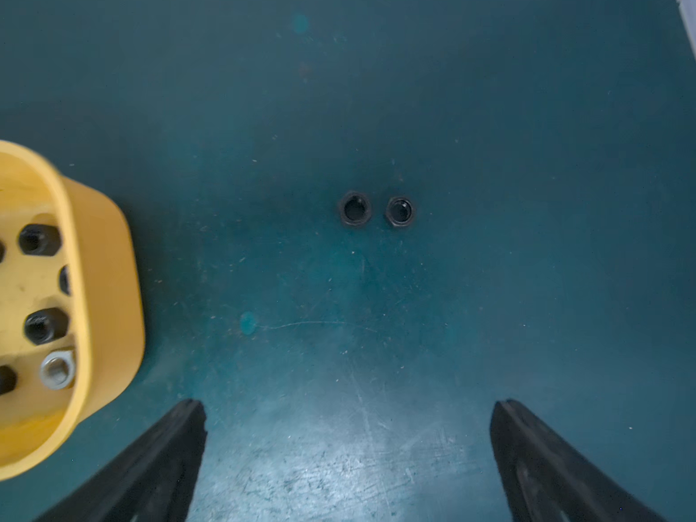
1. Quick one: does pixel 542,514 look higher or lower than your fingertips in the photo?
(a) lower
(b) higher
a
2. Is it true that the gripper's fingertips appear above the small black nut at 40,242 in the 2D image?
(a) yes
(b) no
b
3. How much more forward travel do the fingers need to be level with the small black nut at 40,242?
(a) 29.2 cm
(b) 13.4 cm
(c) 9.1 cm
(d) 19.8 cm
b
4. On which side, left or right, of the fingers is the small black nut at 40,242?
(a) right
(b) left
b
